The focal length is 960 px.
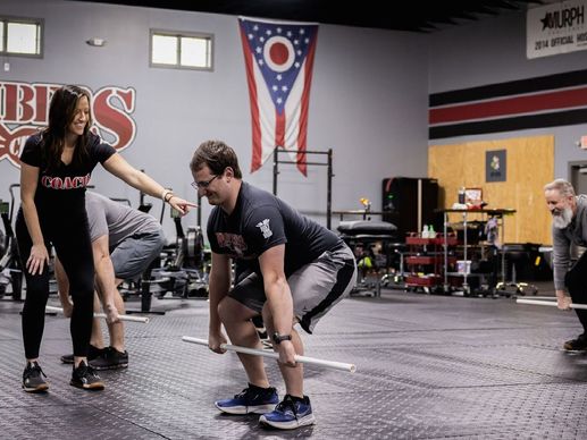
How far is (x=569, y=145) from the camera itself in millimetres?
16075

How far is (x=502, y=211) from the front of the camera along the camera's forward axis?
12057 mm

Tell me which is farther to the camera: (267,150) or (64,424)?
(267,150)

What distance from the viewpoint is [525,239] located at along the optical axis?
1652 centimetres

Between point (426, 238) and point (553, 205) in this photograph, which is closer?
point (553, 205)

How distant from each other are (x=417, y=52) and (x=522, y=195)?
387 cm

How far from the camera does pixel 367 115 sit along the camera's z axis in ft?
60.0

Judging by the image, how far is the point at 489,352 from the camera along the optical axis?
620 centimetres

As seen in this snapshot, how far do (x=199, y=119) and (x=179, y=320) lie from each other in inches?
363

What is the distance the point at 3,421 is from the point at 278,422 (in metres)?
1.04

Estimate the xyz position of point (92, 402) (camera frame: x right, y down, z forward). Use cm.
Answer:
(-85, 77, 403)

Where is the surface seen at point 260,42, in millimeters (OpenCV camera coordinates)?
(-593, -3198, 17257)

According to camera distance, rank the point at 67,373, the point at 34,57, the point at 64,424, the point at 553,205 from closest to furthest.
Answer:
the point at 64,424 → the point at 67,373 → the point at 553,205 → the point at 34,57

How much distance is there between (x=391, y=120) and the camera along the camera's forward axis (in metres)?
18.5

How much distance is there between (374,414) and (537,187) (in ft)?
43.2

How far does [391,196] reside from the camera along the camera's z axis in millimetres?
17870

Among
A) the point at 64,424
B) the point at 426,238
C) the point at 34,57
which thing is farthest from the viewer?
the point at 34,57

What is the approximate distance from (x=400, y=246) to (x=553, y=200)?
27.8 ft

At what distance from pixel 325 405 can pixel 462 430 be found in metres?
0.69

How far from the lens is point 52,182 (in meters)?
4.14

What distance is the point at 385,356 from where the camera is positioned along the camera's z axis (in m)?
5.86

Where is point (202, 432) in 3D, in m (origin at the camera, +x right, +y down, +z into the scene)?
(-0.33, 0.77, 3.48)

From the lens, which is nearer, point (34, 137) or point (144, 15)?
point (34, 137)
